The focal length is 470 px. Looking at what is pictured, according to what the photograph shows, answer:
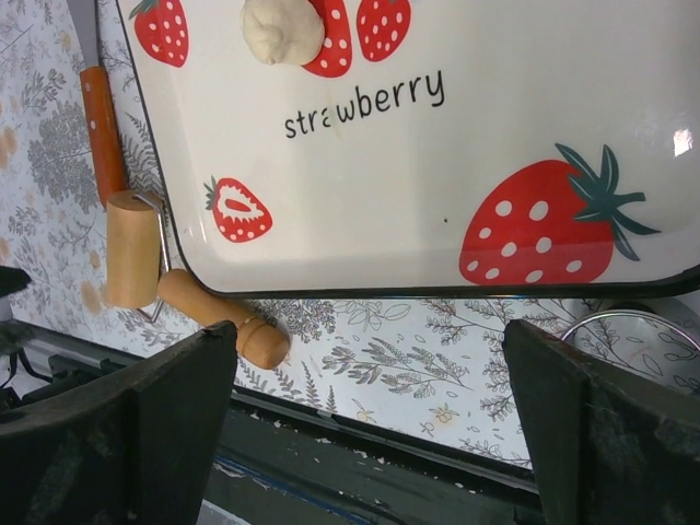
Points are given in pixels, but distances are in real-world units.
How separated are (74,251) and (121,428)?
1.676 feet

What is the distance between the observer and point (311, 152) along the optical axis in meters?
0.290

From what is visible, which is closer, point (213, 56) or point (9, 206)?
point (213, 56)

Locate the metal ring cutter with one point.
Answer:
(649, 345)

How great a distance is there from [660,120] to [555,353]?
5.13 inches

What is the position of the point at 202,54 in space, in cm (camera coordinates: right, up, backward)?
(-9.9, 14.1, -32.5)

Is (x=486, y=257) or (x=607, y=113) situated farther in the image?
(x=486, y=257)

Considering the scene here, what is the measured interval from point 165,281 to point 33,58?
0.286 meters

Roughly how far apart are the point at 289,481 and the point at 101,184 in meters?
0.296

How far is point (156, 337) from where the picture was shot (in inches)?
18.16

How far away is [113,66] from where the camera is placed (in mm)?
393

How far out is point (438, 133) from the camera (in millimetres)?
237

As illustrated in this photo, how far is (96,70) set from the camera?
0.392 metres

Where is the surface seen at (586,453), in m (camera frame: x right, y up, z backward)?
(0.046, -0.037, -0.089)

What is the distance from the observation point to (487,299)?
24.2 cm

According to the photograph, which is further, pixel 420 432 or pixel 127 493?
pixel 420 432

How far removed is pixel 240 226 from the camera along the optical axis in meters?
0.345

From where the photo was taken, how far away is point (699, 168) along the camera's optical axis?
17.5 centimetres
